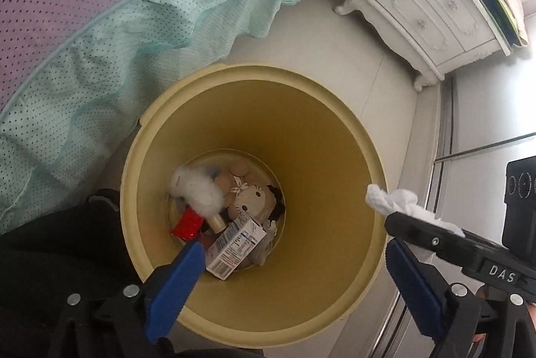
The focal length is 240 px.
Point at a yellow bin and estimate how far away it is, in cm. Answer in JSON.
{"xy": [271, 114], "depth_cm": 31.5}
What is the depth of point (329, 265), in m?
0.31
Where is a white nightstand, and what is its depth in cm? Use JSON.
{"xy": [419, 3], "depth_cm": 54.9}
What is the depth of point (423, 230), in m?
0.14
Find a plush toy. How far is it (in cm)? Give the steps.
Location: (246, 192)
Edge pixels: (224, 171), (263, 221)
Apparent size = sqrt((263 - 224)^2 + (221 - 171)^2) = 63 px
Actual size ≈ 12.0 cm
Depth = focal length * actual size / apparent size = 240 * 12.0 / 63 = 45.7 cm
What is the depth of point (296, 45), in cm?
61.1
